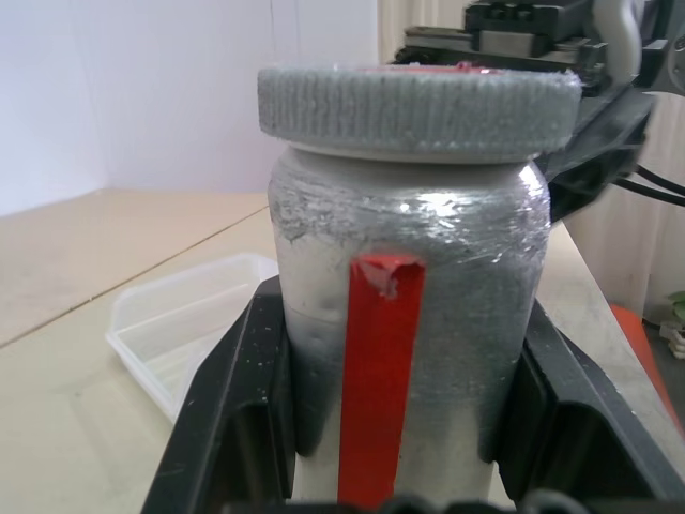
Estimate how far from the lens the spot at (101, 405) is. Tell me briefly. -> Close to 21.8 cm.
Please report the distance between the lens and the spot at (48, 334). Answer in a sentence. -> That's 29.4 cm.
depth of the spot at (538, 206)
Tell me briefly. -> 6.0 cm or so.
